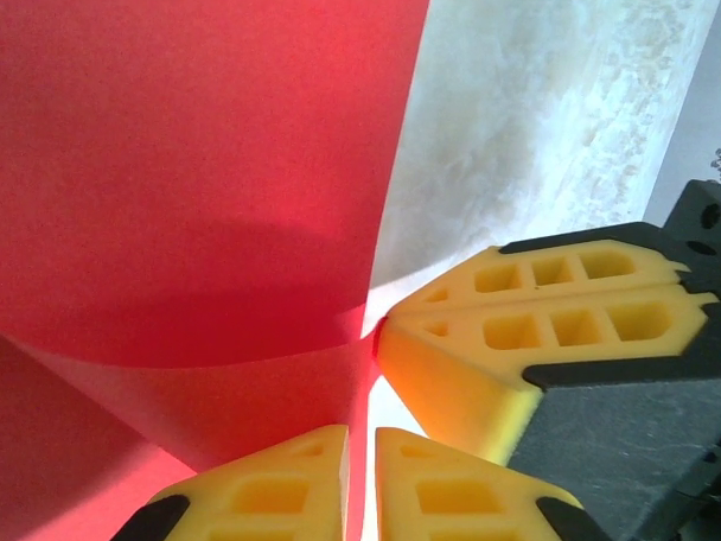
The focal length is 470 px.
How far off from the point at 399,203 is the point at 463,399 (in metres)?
0.060

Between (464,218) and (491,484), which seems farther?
(464,218)

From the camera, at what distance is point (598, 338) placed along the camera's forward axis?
3.36 inches

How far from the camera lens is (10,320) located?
63 millimetres

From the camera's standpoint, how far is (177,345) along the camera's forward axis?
0.085 metres

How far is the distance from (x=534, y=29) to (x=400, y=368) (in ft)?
0.413

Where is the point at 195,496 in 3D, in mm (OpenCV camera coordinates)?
(-23, 31, 64)

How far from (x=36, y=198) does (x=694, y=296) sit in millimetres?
110

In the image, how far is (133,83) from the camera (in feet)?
0.215

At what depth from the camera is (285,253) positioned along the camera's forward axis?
9.9 centimetres

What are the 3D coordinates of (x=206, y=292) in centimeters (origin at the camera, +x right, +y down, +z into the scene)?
(-2.8, 0.4, 8.6)

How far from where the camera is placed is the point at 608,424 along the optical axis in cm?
7.6

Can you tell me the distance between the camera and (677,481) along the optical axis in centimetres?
8.3

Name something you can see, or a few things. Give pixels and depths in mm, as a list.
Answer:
- sheet (202,145): 76 mm

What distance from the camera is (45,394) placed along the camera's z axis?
0.228 feet

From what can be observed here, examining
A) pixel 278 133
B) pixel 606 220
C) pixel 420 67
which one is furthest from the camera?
pixel 606 220

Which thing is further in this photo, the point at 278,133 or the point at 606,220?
the point at 606,220

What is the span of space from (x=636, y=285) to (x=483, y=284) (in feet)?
0.103
